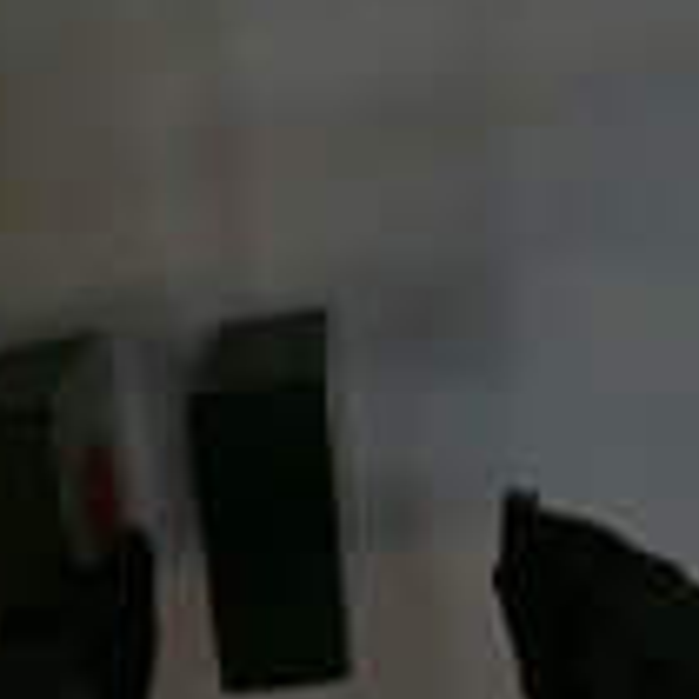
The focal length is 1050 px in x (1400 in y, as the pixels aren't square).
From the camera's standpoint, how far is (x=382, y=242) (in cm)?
18.6

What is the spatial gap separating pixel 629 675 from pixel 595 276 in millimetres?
90

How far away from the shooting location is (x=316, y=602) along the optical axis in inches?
6.19

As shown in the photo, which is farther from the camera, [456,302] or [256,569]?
[456,302]

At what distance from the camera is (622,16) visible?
181mm

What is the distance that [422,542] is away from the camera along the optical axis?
0.642ft

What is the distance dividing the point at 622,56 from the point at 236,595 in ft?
0.307

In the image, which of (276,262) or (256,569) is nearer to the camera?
(256,569)

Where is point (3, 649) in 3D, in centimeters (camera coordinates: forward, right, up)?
(10.4, -3.6, -2.3)

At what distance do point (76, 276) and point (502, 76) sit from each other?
79 mm

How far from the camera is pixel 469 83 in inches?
7.16

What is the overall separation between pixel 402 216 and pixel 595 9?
4.1cm

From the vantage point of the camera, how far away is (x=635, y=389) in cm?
19.2

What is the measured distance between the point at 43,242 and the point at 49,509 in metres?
0.045

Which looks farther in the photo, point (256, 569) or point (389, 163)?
point (389, 163)

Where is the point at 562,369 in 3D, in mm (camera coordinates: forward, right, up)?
(191, 38, -3)

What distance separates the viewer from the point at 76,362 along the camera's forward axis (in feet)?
0.564

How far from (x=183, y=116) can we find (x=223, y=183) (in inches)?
0.43

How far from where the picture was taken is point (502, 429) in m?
0.192

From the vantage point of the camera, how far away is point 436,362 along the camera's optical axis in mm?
190

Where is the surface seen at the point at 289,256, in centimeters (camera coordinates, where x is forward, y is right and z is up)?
(18.6, -1.1, 1.2)
